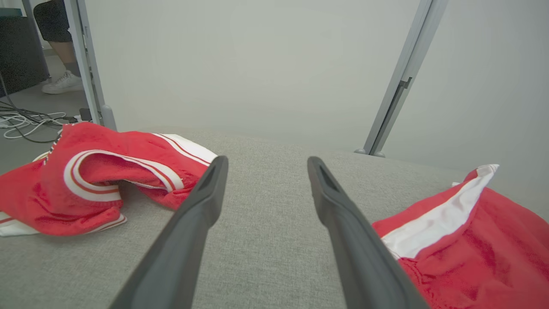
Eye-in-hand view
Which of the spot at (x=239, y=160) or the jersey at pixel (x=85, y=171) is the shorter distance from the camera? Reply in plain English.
I'd say the jersey at pixel (x=85, y=171).
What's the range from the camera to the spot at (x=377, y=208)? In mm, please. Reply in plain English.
289 mm.
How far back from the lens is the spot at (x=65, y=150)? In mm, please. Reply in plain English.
It's about 200 mm away.
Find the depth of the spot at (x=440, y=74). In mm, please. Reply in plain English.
Its depth is about 601 mm.
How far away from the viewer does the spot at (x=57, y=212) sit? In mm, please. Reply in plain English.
Close to 183 mm.
